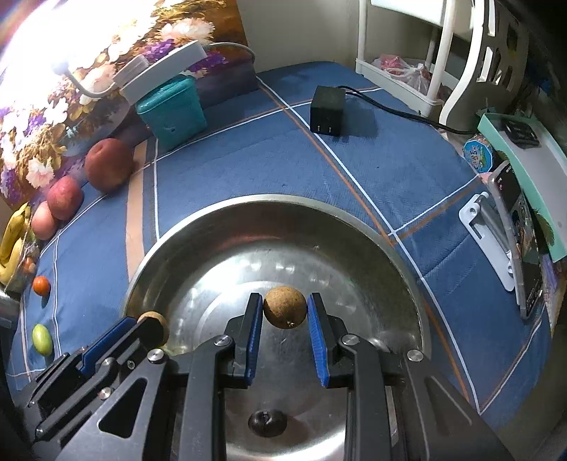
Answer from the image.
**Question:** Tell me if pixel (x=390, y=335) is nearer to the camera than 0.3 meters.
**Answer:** yes

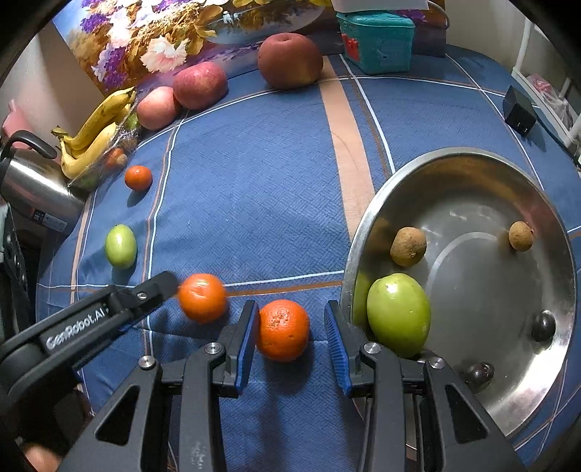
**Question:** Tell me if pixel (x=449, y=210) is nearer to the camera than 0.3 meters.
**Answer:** yes

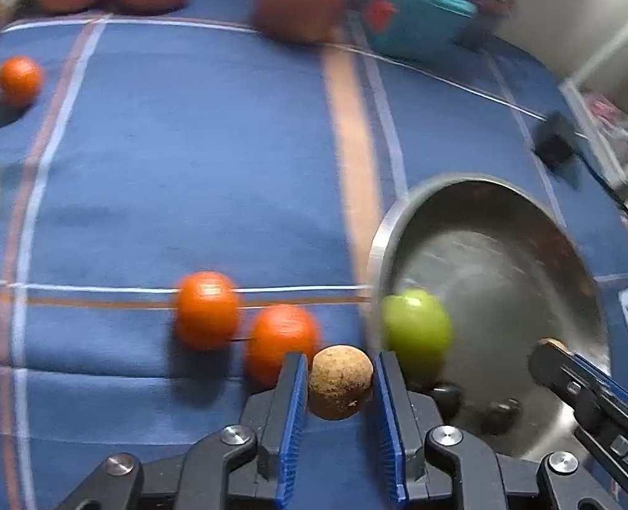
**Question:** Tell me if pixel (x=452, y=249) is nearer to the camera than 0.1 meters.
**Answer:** no

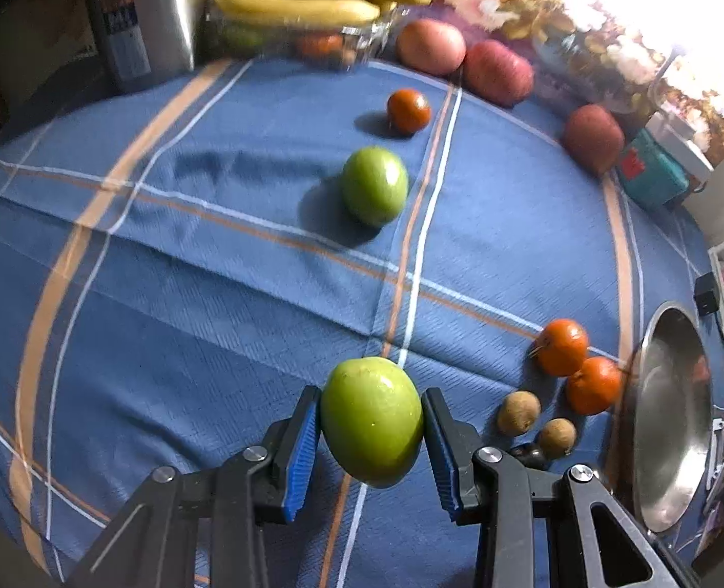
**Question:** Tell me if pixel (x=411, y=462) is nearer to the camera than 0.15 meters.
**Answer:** yes

